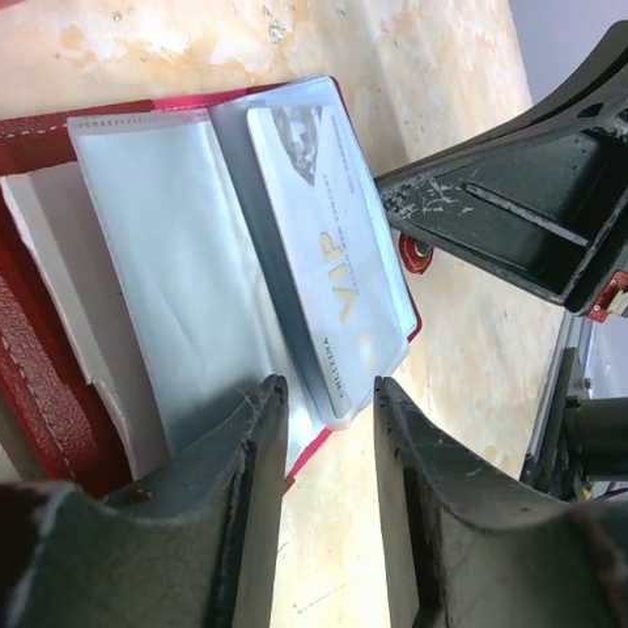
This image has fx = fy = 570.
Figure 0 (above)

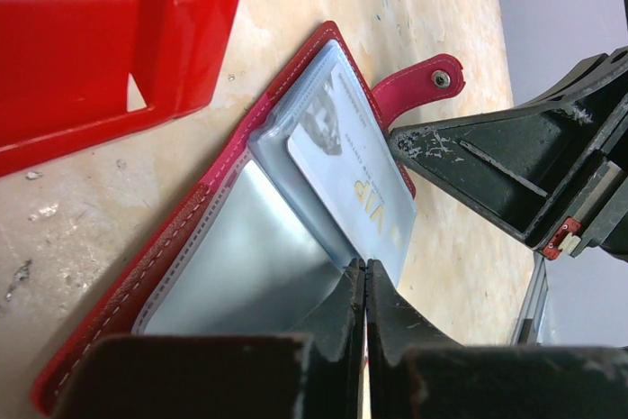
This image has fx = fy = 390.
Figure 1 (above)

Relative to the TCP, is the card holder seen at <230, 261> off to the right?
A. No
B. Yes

A.

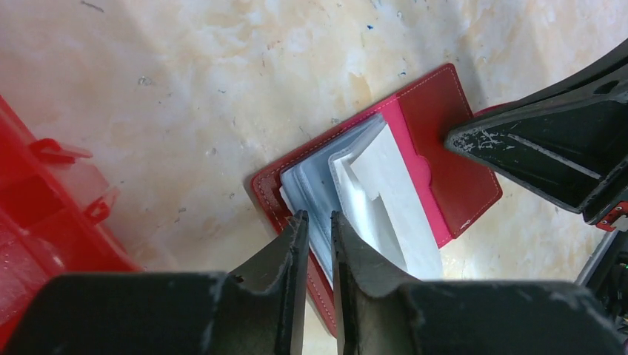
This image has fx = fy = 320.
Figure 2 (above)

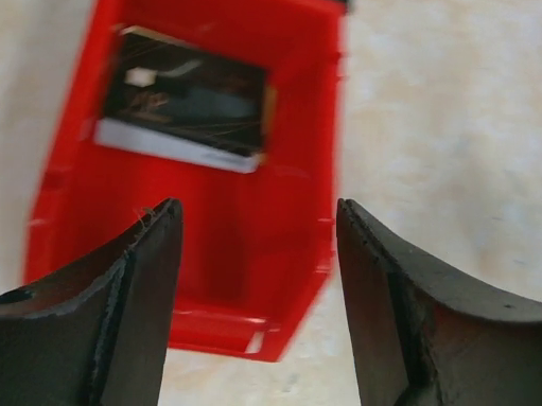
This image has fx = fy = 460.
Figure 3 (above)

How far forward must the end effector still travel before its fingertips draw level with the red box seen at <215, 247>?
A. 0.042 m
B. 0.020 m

A.

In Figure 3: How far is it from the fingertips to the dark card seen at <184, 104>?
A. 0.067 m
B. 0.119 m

B.

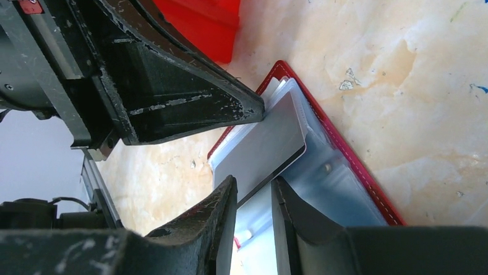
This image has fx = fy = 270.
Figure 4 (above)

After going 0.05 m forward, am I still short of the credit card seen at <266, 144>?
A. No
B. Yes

A.

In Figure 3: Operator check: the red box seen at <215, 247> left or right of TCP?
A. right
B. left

B.

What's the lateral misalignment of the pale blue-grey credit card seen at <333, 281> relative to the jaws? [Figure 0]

right 0.002 m

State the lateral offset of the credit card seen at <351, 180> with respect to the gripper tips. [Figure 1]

left 0.005 m

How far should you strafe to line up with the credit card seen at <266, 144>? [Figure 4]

right 0.006 m

